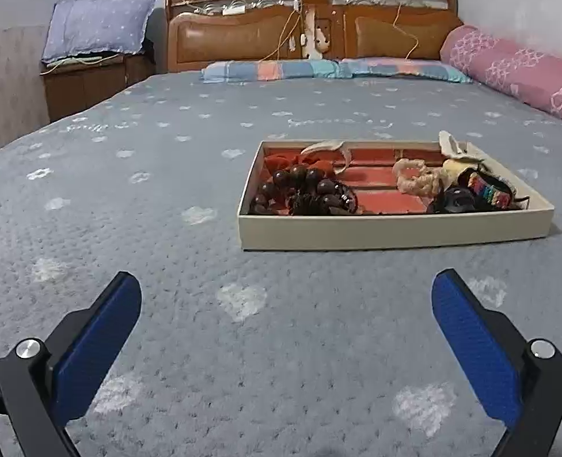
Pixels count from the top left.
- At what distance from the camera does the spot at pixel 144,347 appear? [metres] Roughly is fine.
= 0.22
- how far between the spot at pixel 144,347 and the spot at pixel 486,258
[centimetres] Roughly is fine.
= 30
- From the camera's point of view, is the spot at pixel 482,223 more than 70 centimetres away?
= No
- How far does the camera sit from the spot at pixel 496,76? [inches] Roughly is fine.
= 47
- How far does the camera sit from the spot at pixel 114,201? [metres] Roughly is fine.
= 0.42
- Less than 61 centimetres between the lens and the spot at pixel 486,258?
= Yes
